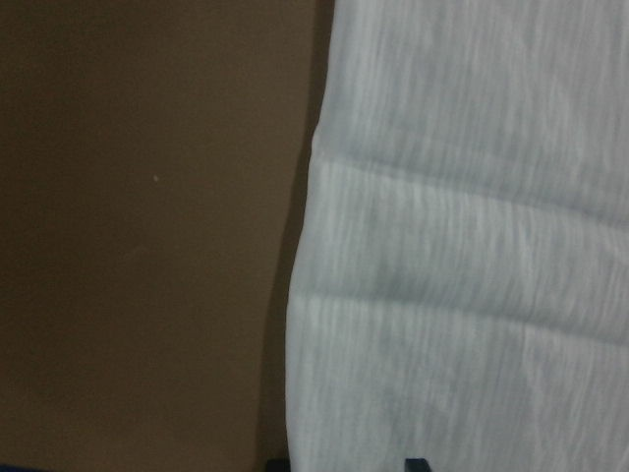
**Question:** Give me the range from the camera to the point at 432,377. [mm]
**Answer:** 154mm.

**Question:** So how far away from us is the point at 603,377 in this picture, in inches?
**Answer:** Roughly 6.5in.

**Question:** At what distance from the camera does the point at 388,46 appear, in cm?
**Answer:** It's roughly 15.0cm from the lens.

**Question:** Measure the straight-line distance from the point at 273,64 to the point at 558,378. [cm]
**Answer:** About 14.6cm.

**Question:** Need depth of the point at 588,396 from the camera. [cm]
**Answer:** Roughly 16.5cm from the viewpoint.

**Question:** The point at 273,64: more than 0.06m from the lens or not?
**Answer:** yes

